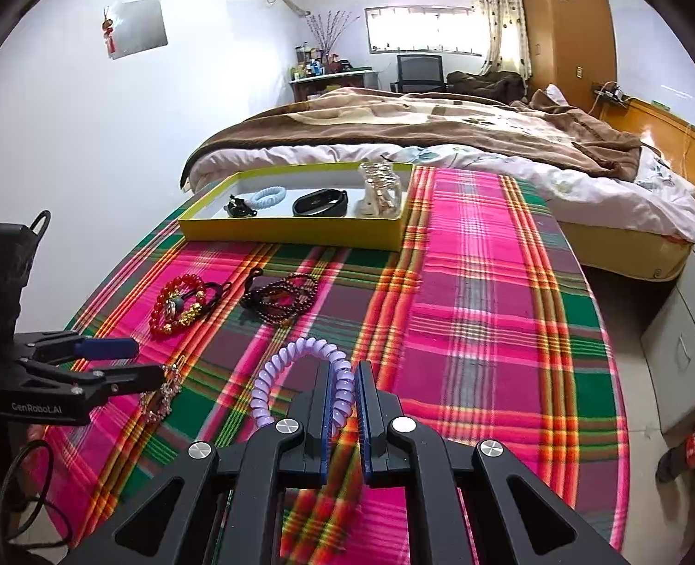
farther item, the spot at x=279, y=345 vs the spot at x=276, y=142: The spot at x=276, y=142.
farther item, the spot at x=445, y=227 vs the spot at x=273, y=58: The spot at x=273, y=58.
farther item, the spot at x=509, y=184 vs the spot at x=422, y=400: The spot at x=509, y=184.
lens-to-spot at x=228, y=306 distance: 23.2 centimetres.
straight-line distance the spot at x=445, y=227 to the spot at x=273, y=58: 261.4 centimetres.
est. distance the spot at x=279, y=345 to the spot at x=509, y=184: 38.0 centimetres.
